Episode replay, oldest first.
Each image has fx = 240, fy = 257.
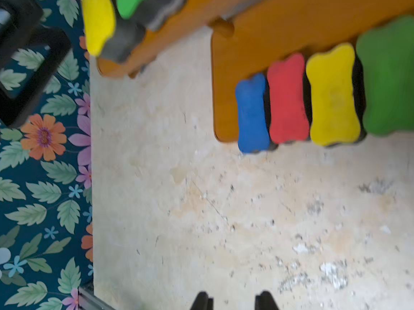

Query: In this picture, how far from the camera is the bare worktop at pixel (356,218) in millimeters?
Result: 191 millimetres or so.
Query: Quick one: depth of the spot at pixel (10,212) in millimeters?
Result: Approximately 572 millimetres.
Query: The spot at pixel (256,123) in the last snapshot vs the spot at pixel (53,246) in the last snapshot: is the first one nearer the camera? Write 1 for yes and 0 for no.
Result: 1
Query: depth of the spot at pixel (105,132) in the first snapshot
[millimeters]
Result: 542 millimetres from the camera.
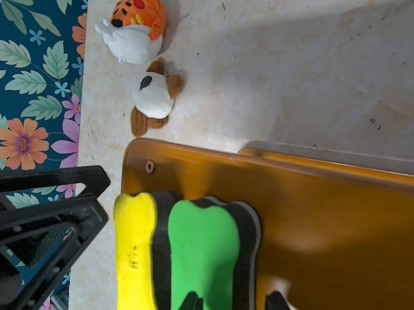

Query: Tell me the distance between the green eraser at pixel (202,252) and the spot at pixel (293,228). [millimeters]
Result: Around 38 millimetres, point to point.
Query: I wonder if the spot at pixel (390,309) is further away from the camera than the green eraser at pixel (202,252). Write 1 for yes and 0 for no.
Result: 0
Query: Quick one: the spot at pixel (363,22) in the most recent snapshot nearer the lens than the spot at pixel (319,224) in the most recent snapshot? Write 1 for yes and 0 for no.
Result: 0
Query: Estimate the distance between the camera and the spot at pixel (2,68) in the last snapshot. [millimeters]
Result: The depth is 530 millimetres.
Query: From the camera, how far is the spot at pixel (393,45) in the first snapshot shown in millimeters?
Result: The depth is 154 millimetres.
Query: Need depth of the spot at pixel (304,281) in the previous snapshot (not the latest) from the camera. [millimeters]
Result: I'd say 219 millimetres.
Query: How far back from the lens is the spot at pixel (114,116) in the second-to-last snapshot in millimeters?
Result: 515 millimetres or so.
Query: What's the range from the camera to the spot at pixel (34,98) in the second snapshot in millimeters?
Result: Depth: 573 millimetres.
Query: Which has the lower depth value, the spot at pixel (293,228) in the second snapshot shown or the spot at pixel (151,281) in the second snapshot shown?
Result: The spot at pixel (293,228) in the second snapshot shown, I think.
